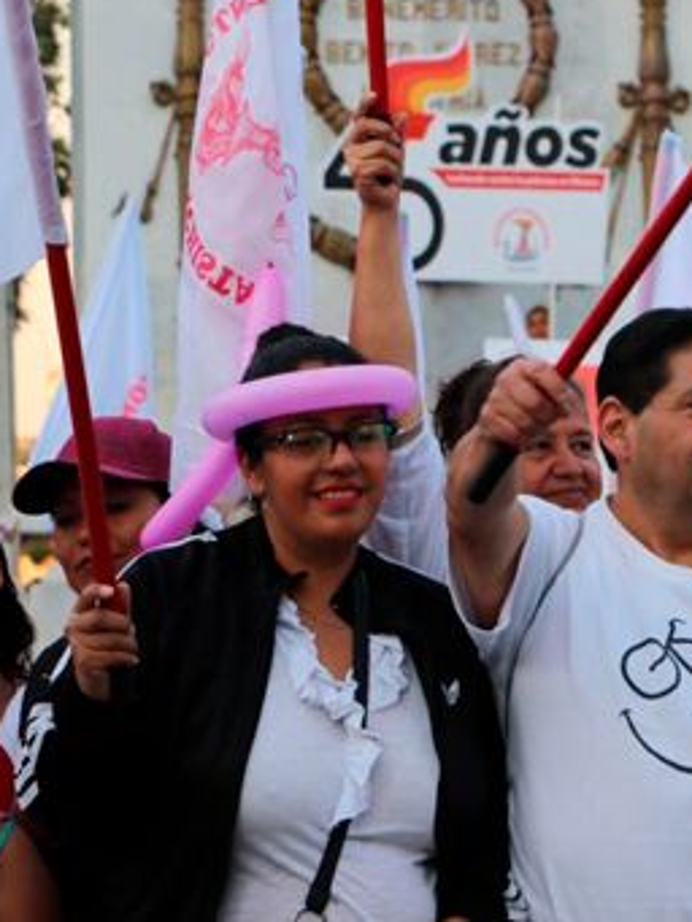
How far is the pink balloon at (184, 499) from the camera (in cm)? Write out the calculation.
Edge pixels: (231, 442), (146, 551)
True span ≈ 22.8 cm
Span in pixels = √((231 − 146)² + (551 − 442)²) = 138 px
Focal length ≈ 5450 px
Depth = focal length × true span ÷ span in pixels = 5450 × 22.8 ÷ 138 = 900.4 cm
